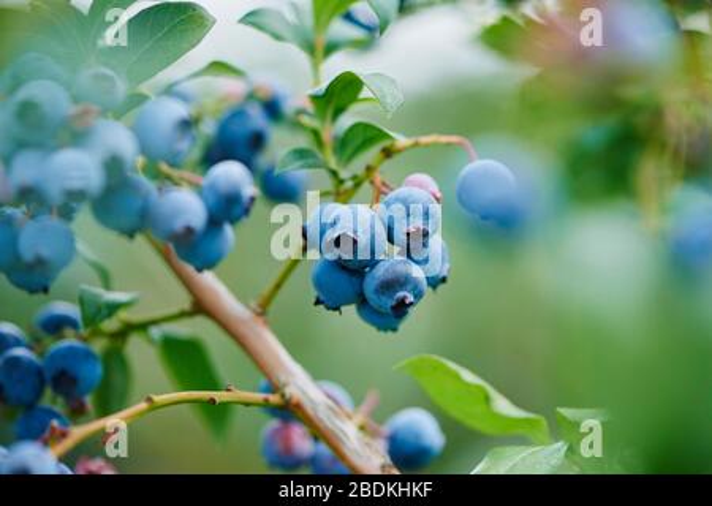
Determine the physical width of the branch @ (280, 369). 0.3in.
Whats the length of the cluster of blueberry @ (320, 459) 1.9in.
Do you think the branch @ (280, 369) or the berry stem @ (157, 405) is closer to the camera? The berry stem.
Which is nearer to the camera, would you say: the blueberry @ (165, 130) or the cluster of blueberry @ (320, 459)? The blueberry.
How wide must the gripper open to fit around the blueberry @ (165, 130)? 0.6in.
